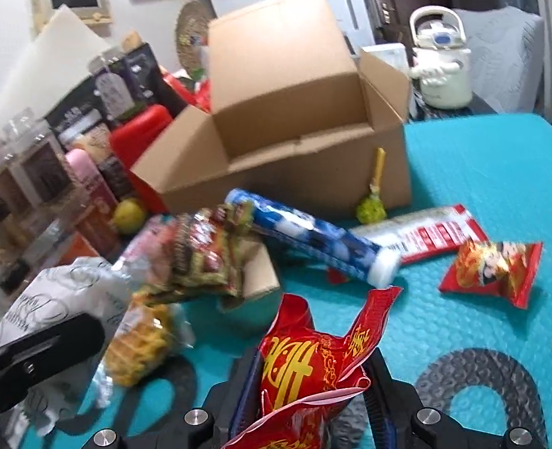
From the camera's point of view, is the red packet at [291, 415] more than 3 centimetres away? (yes/no)
Answer:
yes
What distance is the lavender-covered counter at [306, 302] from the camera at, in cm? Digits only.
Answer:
lavender-covered counter not found
